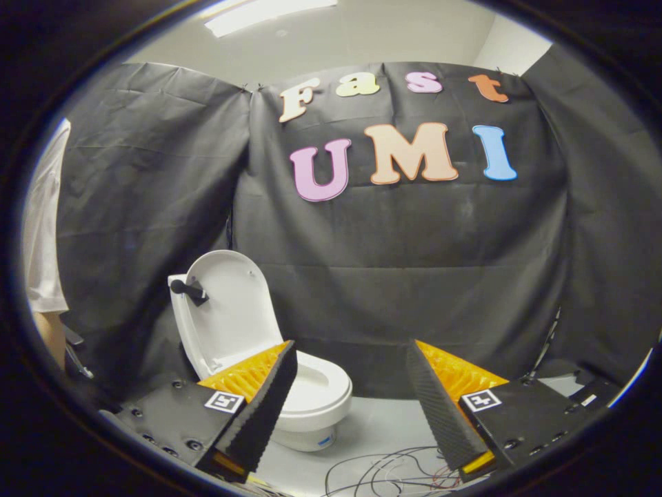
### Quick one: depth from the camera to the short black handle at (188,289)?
52.4 cm, roughly.

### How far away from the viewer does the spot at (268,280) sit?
100.3 cm from the camera.

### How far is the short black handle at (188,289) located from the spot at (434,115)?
The distance is about 111.7 cm.

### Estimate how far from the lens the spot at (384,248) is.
I'd say 81.8 cm.

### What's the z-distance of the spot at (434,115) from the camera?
About 70.5 cm from the camera.

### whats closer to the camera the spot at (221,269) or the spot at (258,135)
The spot at (221,269) is the nearer one.

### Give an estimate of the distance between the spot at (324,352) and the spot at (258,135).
Estimated: 127.3 cm.

